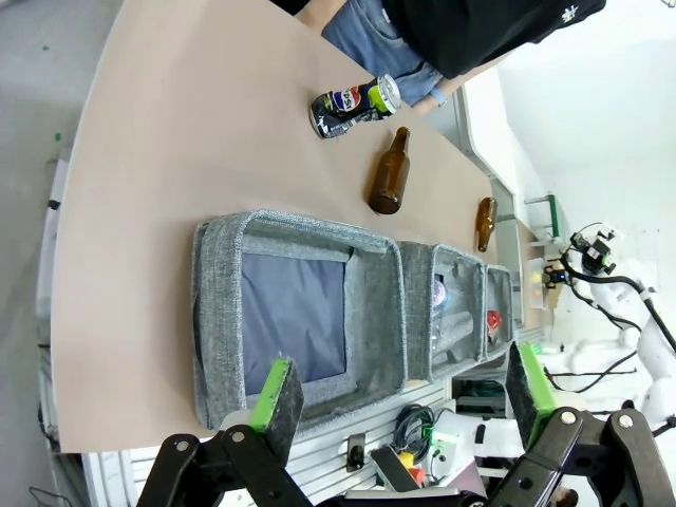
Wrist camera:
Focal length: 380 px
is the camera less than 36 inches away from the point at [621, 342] No.
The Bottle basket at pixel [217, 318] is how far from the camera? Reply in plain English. Close to 13 inches.
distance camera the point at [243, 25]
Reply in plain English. 18 inches or so.
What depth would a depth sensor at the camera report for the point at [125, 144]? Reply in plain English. Somewhere near 13 inches.
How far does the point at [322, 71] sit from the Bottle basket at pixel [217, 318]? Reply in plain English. approx 18 inches
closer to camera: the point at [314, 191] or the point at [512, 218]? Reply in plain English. The point at [314, 191] is closer.
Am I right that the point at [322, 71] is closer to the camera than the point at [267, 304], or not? No.
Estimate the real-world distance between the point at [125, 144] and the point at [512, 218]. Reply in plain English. I get 75 inches.
